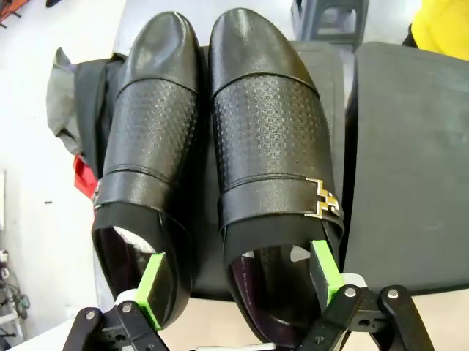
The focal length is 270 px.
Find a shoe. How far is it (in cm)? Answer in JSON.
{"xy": [272, 144], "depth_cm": 16.3}
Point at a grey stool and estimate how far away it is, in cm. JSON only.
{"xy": [306, 11], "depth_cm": 96.6}
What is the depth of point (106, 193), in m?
0.17
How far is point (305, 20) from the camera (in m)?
1.01
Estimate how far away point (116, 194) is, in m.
0.17
